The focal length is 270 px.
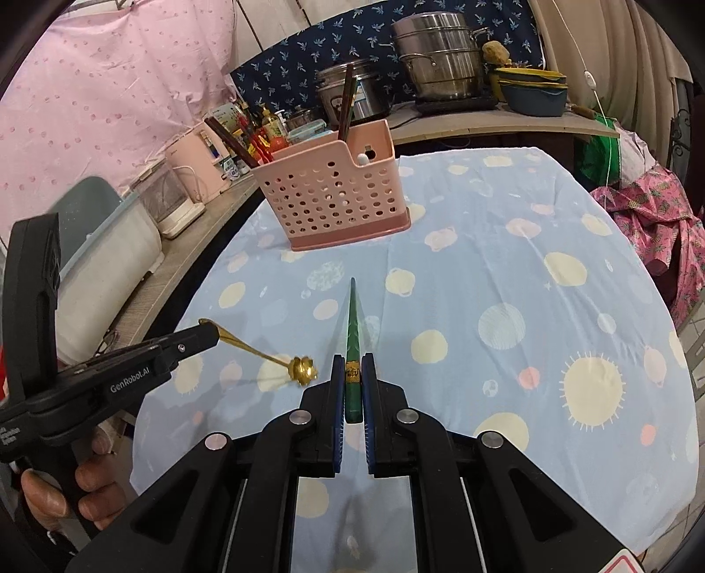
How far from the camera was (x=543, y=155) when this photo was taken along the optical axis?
1.362ft

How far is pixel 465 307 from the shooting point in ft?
0.811

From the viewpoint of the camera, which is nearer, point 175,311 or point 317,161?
point 317,161

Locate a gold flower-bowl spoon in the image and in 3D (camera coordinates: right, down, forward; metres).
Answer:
[265,354], at (-0.099, 0.064, 0.288)

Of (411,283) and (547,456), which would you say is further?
(411,283)

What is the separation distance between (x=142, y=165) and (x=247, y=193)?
0.476 meters

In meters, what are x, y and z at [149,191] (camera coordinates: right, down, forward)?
(-0.599, -0.308, 0.586)

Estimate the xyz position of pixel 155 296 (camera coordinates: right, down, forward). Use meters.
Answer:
(-0.363, 0.001, 0.404)

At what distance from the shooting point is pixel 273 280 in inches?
14.88

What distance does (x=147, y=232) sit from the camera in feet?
1.525

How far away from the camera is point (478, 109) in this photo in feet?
2.152

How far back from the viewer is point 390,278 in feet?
1.001

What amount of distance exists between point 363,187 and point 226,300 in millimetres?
258

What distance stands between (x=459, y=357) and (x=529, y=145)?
0.738 metres

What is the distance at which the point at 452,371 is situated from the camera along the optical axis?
211mm

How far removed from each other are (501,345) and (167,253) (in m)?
0.692

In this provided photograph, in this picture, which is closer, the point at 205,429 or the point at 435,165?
the point at 205,429

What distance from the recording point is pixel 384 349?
0.816 feet

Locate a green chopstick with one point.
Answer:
(354, 321)
